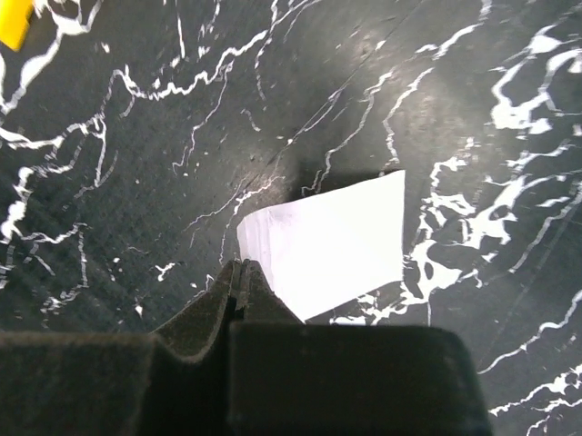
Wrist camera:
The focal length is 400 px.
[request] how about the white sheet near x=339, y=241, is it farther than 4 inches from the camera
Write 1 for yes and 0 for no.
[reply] 1
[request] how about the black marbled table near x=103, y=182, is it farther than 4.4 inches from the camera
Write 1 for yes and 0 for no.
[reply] 1
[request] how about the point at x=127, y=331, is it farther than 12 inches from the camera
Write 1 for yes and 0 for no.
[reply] 0
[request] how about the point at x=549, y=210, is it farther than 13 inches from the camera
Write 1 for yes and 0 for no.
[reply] 0
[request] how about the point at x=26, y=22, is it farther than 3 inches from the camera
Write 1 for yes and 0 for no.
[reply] 1
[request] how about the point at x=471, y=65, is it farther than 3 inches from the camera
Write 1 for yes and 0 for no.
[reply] 1
